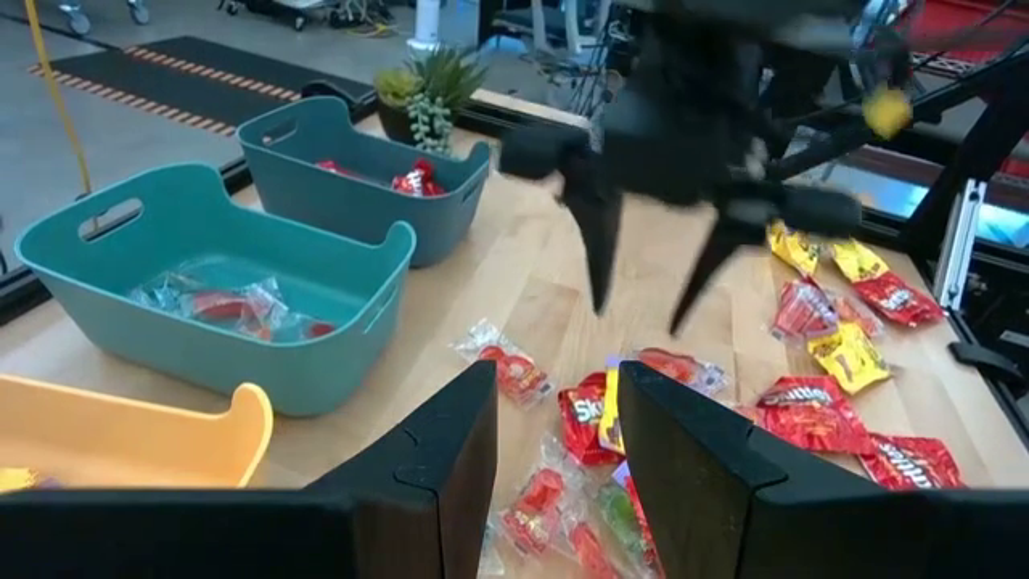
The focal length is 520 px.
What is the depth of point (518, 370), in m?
0.37
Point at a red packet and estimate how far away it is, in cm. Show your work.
Position in the image: (912, 465)
Edges: (860, 459), (956, 468)
Span in pixels = √((956 − 860)² + (468 − 459)²) = 96 px
Actual span ≈ 6.5 cm
Distance = focal length × actual span ÷ span in pixels = 520 × 6.5 ÷ 96 = 35.2 cm
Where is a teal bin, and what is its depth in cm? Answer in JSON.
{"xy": [341, 275], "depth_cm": 39.8}
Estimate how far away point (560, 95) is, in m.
3.21
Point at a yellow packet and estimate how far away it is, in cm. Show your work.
Position in the image: (844, 353)
Edges: (831, 335), (868, 385)
Span in pixels = √((868 − 831)² + (385 − 335)²) = 62 px
Actual span ≈ 4.9 cm
Distance = focal length × actual span ÷ span in pixels = 520 × 4.9 ÷ 62 = 41.1 cm
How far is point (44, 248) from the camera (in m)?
0.30
